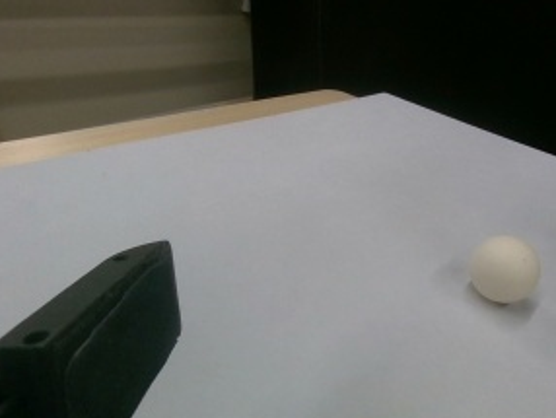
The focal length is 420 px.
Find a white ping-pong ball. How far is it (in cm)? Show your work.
Position in the image: (504, 267)
Edge pixels: (471, 269), (539, 269)
Apparent size = 539 - 471 = 68 px
Physical size ≈ 3.7 cm
Depth = focal length * physical size / apparent size = 420 * 3.7 / 68 = 22.9 cm
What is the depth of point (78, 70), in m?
1.30
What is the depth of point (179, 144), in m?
0.38
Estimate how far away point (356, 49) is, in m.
1.16
